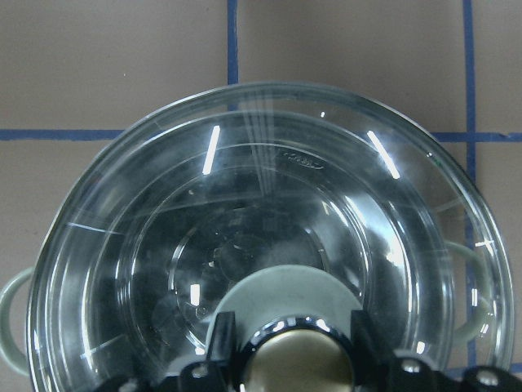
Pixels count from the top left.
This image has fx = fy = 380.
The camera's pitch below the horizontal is 84°.
